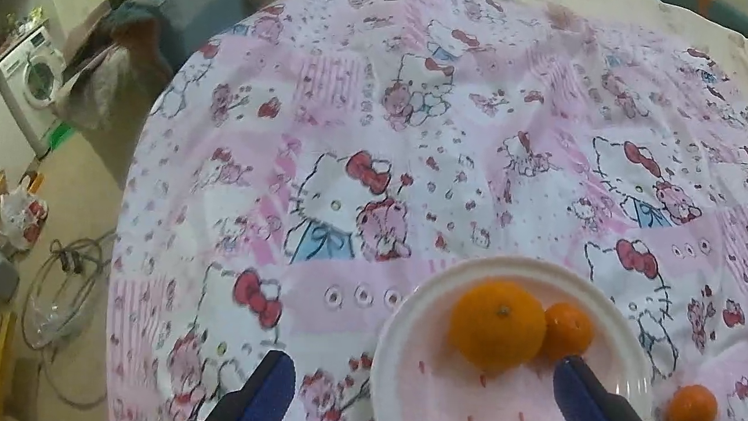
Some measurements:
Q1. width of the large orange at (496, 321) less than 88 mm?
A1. yes

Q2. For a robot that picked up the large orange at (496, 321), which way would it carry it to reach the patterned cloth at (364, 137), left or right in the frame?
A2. left

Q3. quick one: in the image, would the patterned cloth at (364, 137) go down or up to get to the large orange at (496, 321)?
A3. down

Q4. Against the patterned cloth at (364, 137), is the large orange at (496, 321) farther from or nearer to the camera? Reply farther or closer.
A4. closer

